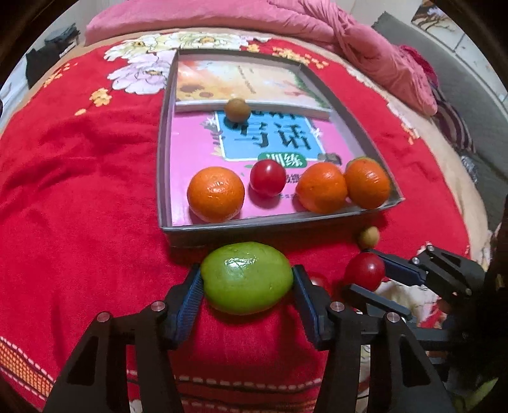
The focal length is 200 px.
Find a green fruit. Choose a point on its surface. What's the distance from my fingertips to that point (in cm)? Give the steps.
Where the fingertips would meet: at (249, 268), depth ≈ 13.1 cm
Green fruit: at (247, 277), depth ≈ 9.5 cm
Ahead = object depth − fingertip depth = 9.5 − 13.1 = -3.6 cm
Right of the fingertips ≈ -0.1 cm
Down from the fingertips ≈ -0.5 cm
Distance = √(ahead² + right² + down²) = √((-3.6)² + (-0.1)² + (-0.5)²) = 3.6 cm
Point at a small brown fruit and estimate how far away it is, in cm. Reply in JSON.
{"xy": [236, 109], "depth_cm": 17.0}
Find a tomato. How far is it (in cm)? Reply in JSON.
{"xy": [267, 177], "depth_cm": 13.9}
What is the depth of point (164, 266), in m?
0.119
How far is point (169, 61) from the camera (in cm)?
22.5
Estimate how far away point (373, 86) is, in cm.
36.1
